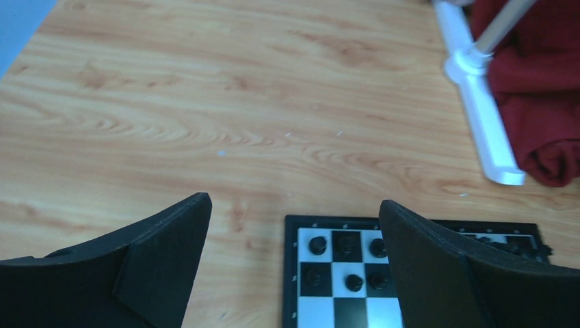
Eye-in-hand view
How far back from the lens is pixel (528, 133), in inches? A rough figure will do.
Approx. 14 in
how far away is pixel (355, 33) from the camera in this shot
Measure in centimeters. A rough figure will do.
Approx. 45 cm
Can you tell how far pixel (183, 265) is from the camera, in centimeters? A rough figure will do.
Approx. 12 cm
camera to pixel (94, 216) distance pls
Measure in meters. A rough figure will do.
Approx. 0.30 m
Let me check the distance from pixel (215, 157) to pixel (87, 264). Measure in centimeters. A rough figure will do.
Approx. 28 cm
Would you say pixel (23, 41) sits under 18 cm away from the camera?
No
